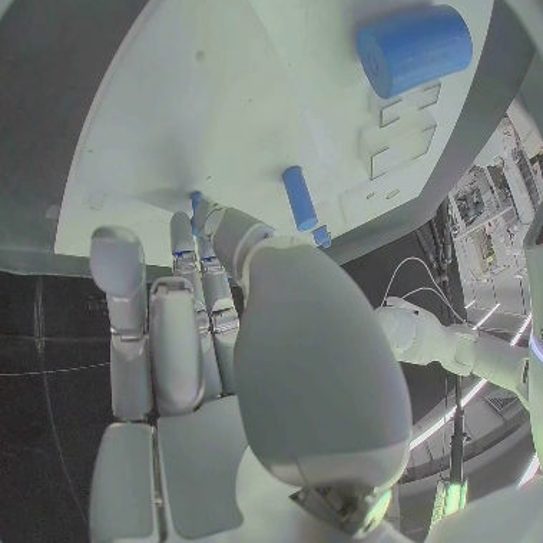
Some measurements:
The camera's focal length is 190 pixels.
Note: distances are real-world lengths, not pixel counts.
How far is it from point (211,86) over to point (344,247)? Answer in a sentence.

Point (344,247) lies at a distance from point (211,86) of about 47 centimeters.

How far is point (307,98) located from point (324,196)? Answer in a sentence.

The vector from point (307,98) to point (324,196) has a length of 12 centimeters.

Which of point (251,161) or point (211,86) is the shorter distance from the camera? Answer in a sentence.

Measured from the camera, the closer of point (251,161) and point (211,86) is point (211,86).

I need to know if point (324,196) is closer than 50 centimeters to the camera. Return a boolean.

True

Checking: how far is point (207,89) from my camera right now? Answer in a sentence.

The distance between the camera and point (207,89) comes out to 8 centimeters.

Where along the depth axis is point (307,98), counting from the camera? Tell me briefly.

The camera sees point (307,98) at a depth of 10 centimeters.

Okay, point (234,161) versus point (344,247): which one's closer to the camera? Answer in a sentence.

Measured from the camera, the closer of point (234,161) and point (344,247) is point (234,161).

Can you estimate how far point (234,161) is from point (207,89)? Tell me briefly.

The straight-line distance between point (207,89) and point (234,161) is 5 centimeters.

